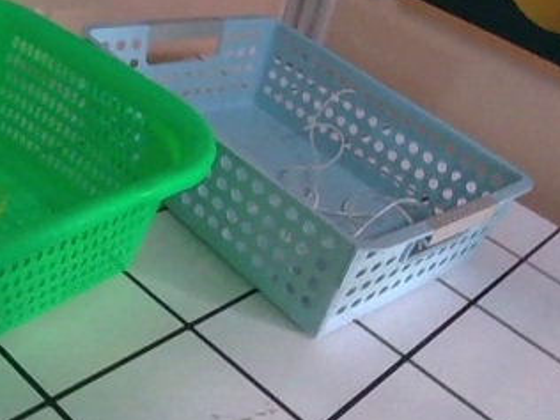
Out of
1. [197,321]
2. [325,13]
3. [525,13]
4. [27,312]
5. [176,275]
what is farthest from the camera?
[325,13]

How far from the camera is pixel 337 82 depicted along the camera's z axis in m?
0.62

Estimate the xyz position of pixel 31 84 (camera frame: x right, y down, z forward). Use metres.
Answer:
(-0.170, -0.085, 0.482)

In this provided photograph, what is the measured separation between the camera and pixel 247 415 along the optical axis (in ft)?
1.21

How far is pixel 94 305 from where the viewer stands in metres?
0.41

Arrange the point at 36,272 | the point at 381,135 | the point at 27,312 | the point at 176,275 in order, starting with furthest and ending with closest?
the point at 381,135, the point at 176,275, the point at 27,312, the point at 36,272

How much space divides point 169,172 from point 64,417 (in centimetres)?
13.5

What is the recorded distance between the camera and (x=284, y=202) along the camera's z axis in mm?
416

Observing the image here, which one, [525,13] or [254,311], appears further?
[525,13]

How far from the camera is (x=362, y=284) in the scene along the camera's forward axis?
42.5 centimetres

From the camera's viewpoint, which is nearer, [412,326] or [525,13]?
[412,326]

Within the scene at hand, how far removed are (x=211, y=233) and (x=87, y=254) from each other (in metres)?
0.12

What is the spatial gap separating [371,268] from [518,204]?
31.2 centimetres

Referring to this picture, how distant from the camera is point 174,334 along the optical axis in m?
0.41

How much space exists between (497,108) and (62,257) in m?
0.53

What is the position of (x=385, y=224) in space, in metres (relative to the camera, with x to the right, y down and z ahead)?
(0.084, 0.013, 0.571)

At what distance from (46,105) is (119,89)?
6.5 cm

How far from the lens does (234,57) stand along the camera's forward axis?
25.48 inches

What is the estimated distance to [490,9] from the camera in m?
0.73

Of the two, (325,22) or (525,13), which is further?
(325,22)

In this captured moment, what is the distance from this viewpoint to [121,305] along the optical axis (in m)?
0.41

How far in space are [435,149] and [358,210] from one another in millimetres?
76

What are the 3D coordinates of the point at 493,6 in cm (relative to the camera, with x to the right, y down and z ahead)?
(21.0, -19.9, 72.7)
